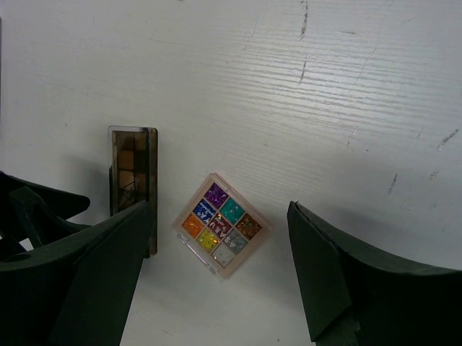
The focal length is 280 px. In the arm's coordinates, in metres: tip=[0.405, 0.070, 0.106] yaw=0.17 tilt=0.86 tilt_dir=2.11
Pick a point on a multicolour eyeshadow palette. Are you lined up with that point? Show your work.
Multicolour eyeshadow palette: pixel (221, 228)
Spot straight below the gripper: (266, 187)
Gap right in the image: about -0.039 m
Gap up in the image: about -0.038 m
Image right, in the arm's axes = (cos(yaw), sin(yaw)) = (cos(0.17), sin(0.17)) = (0.986, 0.169)
Image up, in the arm's axes = (-sin(yaw), cos(yaw)) = (-0.169, 0.986)
Move = gap right * image right + gap up * image up = -0.039 * (0.986, 0.169) + (-0.038) * (-0.169, 0.986) = (-0.032, -0.044) m
Target = tip + move = (0.405, 0.070) + (-0.032, -0.044) = (0.373, 0.026) m
Distance to move = sqrt((-0.032)^2 + (-0.044)^2) = 0.054 m
Lined up (within 0.02 m)? 0.054 >= 0.02, so no
